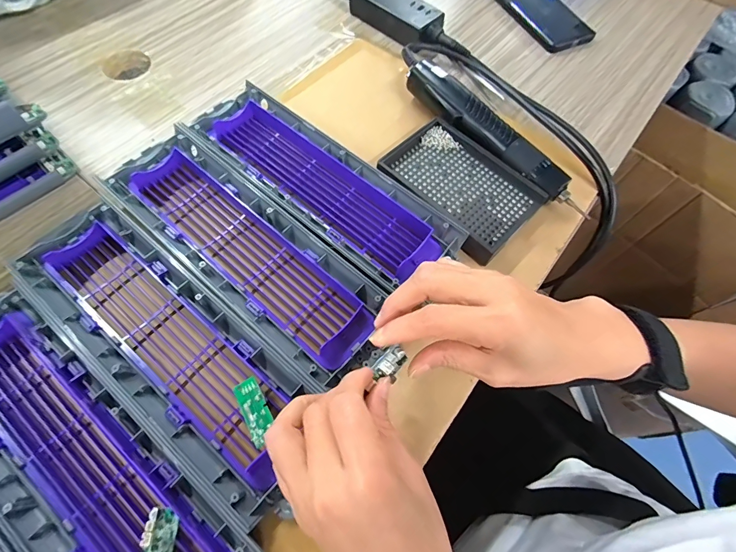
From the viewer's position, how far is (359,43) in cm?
46.7

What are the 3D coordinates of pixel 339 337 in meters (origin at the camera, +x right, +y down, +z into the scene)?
(-0.022, 0.047, 0.291)

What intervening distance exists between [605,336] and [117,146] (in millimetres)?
456

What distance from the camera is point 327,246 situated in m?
0.304

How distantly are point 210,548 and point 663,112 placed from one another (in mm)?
884

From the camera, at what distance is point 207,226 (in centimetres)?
32.5

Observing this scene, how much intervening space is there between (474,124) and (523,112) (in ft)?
0.311

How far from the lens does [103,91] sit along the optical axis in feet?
1.352

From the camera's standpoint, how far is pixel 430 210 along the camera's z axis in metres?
0.326

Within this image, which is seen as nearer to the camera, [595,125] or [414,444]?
[414,444]

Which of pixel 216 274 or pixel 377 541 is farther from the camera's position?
pixel 216 274

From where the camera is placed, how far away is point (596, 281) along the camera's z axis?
0.985m

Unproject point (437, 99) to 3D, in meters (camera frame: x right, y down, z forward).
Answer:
(0.071, -0.179, 0.385)

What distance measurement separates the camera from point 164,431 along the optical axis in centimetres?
24.4

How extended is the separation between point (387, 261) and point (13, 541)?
29.0cm

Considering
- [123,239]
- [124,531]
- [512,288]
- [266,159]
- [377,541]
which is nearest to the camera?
[377,541]

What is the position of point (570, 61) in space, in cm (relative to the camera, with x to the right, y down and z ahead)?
(26.3, -28.0, 49.3)

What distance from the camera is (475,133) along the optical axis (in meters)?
0.375

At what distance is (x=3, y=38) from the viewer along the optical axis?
45.1cm

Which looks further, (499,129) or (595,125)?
(595,125)

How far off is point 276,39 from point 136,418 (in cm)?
45.1

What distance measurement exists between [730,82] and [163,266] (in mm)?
960

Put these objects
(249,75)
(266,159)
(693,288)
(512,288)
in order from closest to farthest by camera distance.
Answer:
(512,288) < (266,159) < (249,75) < (693,288)
